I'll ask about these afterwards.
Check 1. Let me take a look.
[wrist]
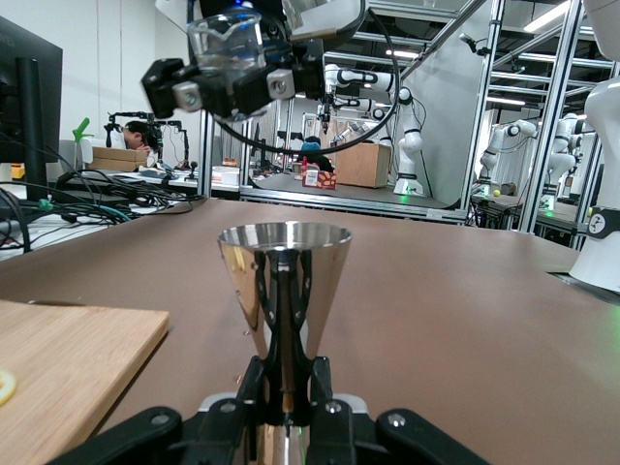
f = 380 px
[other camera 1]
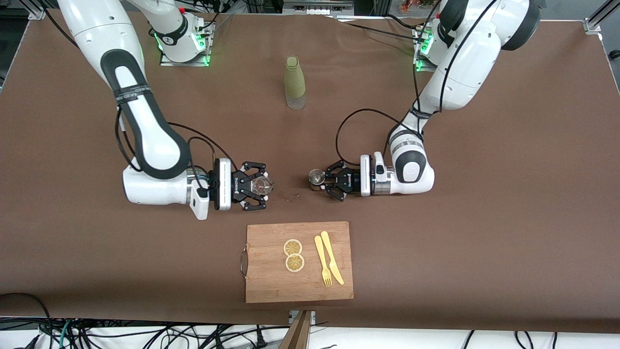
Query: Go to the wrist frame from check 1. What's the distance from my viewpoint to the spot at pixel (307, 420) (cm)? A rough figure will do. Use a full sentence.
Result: The depth at the spot at pixel (307, 420) is 13 centimetres.
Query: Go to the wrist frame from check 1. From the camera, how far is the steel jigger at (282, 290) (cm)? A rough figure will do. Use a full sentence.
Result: Along the camera's viewing axis, the steel jigger at (282, 290) is 11 centimetres out.
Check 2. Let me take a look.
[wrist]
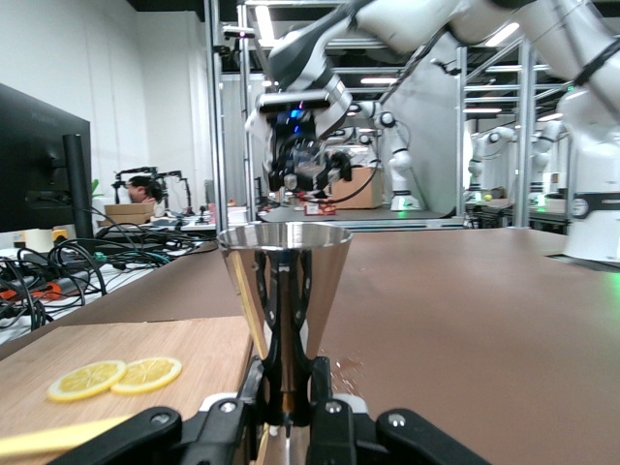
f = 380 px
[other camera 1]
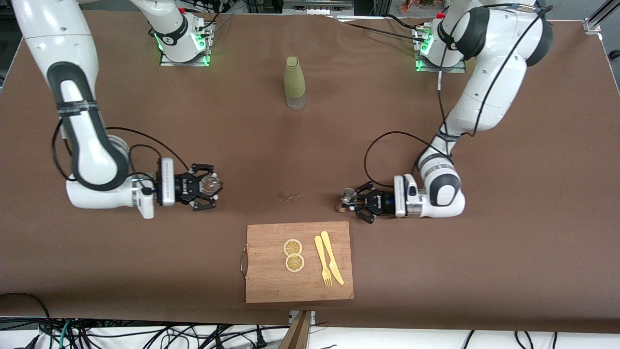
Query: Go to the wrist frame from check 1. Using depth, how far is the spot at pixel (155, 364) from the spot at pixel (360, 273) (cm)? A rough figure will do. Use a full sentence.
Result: The spot at pixel (360, 273) lies at a distance from the spot at pixel (155, 364) of about 40 centimetres.
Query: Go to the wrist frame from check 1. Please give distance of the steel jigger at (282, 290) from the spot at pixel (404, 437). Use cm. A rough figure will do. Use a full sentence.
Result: A straight line from the steel jigger at (282, 290) to the spot at pixel (404, 437) would be 5 centimetres long.
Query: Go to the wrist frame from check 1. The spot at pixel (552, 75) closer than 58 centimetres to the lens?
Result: no
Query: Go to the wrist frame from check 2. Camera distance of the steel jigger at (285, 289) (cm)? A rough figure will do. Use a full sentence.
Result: Looking through the camera, the steel jigger at (285, 289) is about 11 centimetres away.
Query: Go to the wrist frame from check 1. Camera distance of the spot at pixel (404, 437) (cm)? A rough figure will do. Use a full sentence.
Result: Seen from the camera, the spot at pixel (404, 437) lies at a depth of 10 centimetres.
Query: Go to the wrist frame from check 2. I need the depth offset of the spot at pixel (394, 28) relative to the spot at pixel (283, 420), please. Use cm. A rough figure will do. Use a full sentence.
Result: Depth-wise, the spot at pixel (394, 28) exceeds the spot at pixel (283, 420) by 44 centimetres.
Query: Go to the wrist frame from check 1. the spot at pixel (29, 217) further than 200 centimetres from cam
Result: no
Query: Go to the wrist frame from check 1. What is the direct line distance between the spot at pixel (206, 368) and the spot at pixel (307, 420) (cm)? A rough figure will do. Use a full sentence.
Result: The spot at pixel (206, 368) and the spot at pixel (307, 420) are 22 centimetres apart.
